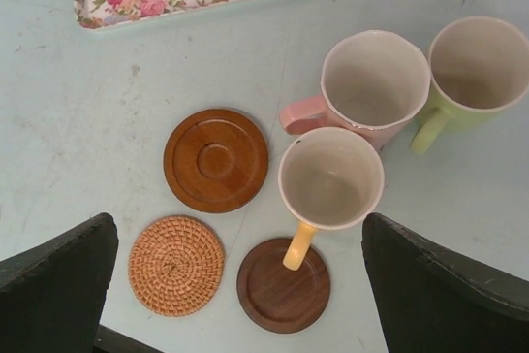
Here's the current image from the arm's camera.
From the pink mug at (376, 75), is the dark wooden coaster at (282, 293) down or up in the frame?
down

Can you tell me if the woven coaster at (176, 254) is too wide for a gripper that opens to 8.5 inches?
No.

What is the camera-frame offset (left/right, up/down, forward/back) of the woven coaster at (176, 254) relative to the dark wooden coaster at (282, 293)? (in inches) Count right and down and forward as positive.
(-4.1, -1.3, 0.8)

